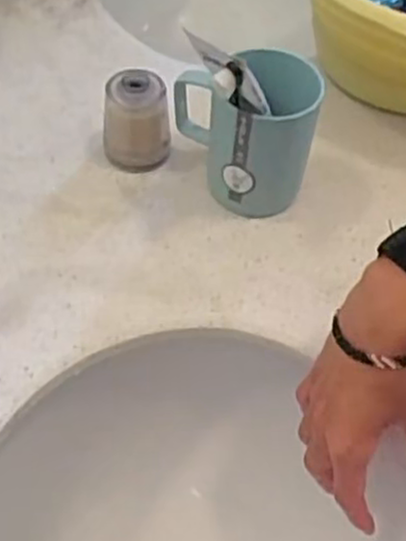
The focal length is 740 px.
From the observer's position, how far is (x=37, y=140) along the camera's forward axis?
0.637 metres

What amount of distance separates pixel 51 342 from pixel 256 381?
0.509 feet

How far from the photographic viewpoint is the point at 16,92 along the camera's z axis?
0.666 meters

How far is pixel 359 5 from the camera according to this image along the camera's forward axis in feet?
1.838

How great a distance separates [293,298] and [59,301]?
0.558 feet

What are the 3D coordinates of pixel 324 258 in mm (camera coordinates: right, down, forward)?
(93, -9, 566)

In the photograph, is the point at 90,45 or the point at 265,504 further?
the point at 90,45

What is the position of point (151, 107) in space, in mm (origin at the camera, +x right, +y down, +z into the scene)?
(-39, -125, 569)

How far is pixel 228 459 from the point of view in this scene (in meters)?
0.589

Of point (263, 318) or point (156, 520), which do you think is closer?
point (263, 318)

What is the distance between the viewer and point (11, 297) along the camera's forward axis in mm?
534

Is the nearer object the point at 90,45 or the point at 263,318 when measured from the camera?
the point at 263,318

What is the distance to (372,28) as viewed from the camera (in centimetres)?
56.9

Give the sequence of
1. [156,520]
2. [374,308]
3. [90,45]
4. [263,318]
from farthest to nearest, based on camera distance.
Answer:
[90,45], [156,520], [263,318], [374,308]

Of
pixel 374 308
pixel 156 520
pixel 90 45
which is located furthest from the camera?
pixel 90 45

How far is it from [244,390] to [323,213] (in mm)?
154

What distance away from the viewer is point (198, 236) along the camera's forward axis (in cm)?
57.6

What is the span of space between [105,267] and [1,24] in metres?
0.319

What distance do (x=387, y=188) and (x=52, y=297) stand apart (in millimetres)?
286

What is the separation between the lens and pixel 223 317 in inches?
21.01

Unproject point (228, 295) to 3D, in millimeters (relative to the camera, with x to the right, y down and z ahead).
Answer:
(19, 19, 544)

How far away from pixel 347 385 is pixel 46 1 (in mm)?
533

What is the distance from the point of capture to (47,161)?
0.624 metres
